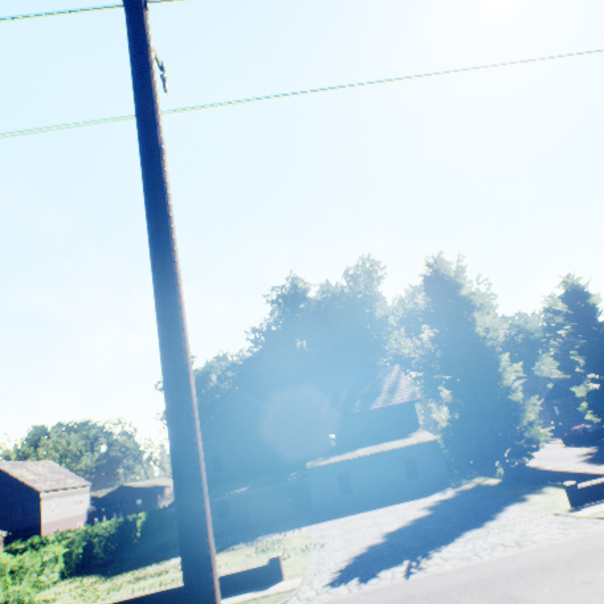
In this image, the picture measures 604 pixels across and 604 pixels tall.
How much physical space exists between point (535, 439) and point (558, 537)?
13.7 m

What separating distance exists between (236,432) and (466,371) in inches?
799

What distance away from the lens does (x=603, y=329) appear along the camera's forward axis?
123ft

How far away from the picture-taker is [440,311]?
28664 mm

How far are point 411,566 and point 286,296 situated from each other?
47.2 m

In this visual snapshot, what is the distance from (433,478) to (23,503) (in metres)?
46.8

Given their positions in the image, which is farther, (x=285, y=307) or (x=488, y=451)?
(x=285, y=307)

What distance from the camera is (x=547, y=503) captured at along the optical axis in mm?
17120

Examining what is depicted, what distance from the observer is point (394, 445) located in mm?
31049

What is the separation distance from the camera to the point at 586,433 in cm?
3388

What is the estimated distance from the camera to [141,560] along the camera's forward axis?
2859 centimetres

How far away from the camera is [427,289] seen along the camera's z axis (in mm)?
29556

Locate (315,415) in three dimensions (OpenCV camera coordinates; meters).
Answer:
(1.37, 10.20, 36.92)

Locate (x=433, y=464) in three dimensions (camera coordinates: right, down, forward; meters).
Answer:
(9.86, 12.18, 29.89)

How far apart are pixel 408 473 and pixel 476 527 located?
47.1 feet

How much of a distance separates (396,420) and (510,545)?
23.3 meters

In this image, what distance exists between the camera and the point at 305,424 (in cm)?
3573

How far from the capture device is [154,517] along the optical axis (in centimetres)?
4719

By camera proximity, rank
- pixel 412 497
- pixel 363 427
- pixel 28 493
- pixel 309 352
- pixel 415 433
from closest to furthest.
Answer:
pixel 412 497, pixel 415 433, pixel 363 427, pixel 309 352, pixel 28 493

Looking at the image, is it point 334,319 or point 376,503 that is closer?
point 376,503

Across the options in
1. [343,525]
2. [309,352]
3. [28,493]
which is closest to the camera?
[343,525]

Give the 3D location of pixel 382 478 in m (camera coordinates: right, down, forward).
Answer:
(5.95, 13.09, 29.79)

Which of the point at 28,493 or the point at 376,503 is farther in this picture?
the point at 28,493
